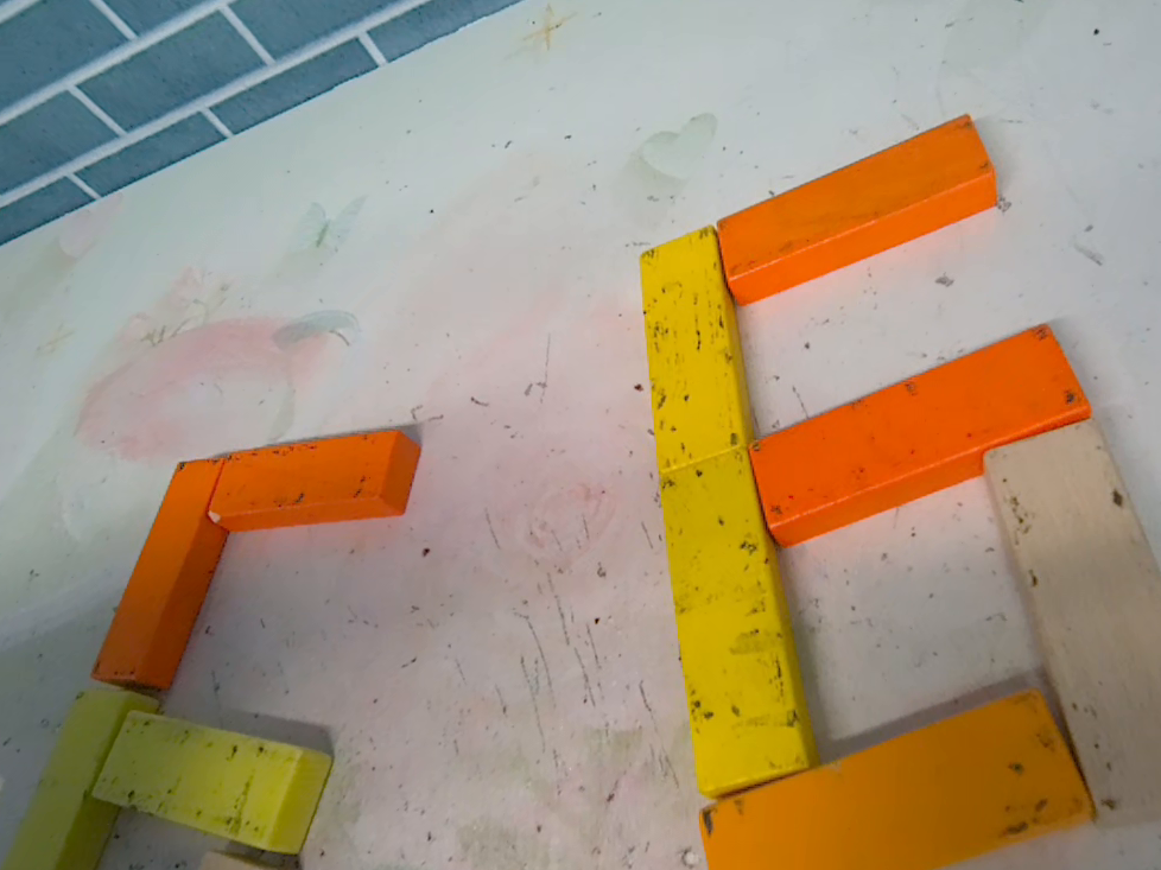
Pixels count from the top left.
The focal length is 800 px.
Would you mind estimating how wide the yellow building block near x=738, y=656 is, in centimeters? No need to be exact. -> Roughly 3 centimeters
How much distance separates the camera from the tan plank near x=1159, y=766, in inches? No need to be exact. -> Roughly 7 inches
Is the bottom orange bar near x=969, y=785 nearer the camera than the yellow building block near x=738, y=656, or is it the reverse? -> The bottom orange bar
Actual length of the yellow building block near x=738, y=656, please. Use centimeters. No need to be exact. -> Roughly 9 centimeters
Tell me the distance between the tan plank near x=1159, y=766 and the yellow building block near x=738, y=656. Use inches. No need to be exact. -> Roughly 4 inches
